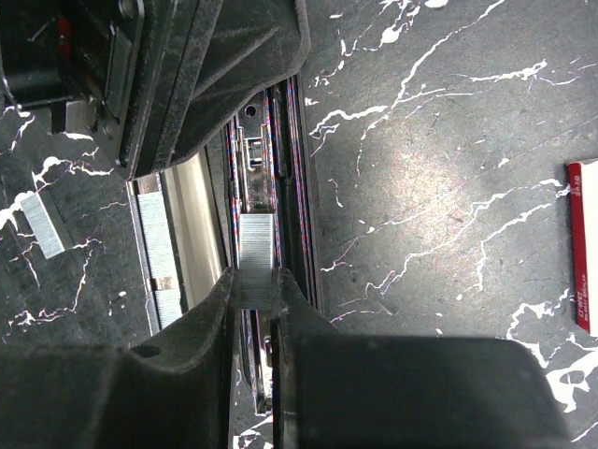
### What's the range from the camera to point (567,232), in centimetres? A rough figure will do. Format: JSON
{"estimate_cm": 17}

### Tell me how far into the scene point (296,275) sits, measured from the camera. Give it in centimetres. A rough figure will do. Format: JSON
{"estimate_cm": 18}

### Distance of point (155,372) from the lens, in centimetres? A rough figure will do. Format: JSON
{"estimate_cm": 4}

### How far from point (20,281) is point (155,372), in centimetres? A rough figure will do. Format: JSON
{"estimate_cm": 21}

### Say the depth of point (294,30). Give it in centimetres. A rough figure will do. Format: JSON
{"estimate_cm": 12}

### closest to cam between point (178,260) and point (456,380)? Format: JSON
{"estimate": "point (456,380)"}

